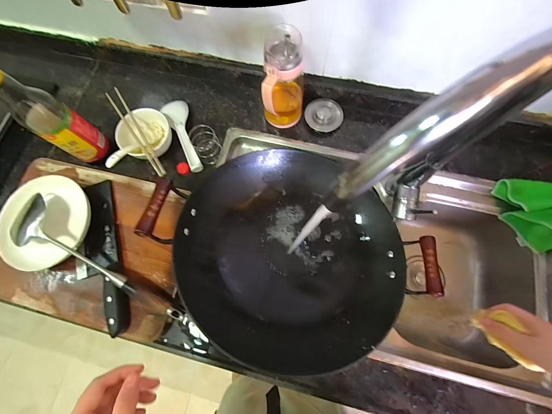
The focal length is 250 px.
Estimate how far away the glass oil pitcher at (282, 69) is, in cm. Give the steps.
Edge pixels: (282, 23), (281, 129)
Real size ~ 20.8 cm
Size in pixels = sqrt((282 - 281)**2 + (129 - 23)**2) = 106 px
Distance = focal length * real size / size in pixels = 250 * 20.8 / 106 = 49.1 cm
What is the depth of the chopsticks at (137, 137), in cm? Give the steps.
Edge pixels: (107, 92), (160, 177)
Real size ~ 20.3 cm
Size in pixels = sqrt((160 - 107)**2 + (177 - 92)**2) = 100 px
Distance = focal length * real size / size in pixels = 250 * 20.3 / 100 = 50.8 cm
